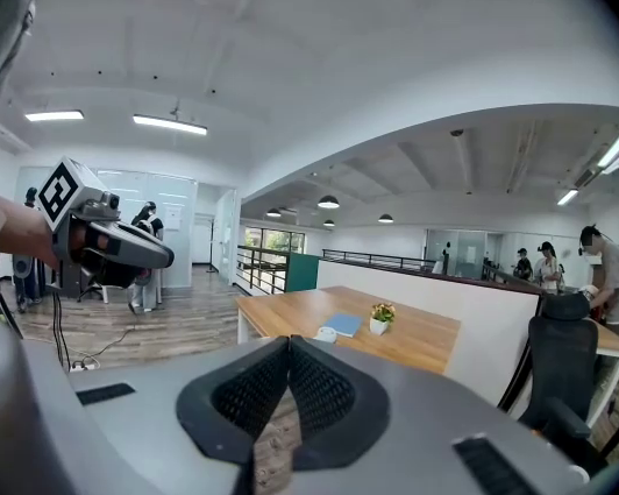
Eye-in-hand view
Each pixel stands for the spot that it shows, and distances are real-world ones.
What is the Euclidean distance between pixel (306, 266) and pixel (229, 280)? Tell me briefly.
Around 8.8 feet, point to point.
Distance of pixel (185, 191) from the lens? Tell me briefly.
Roughly 10.7 feet.
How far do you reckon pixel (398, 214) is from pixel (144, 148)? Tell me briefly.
Roughly 25.2 feet in a straight line.
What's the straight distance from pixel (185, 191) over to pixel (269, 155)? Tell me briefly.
Around 6.7 feet, point to point.
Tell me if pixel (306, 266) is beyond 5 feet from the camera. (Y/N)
Y
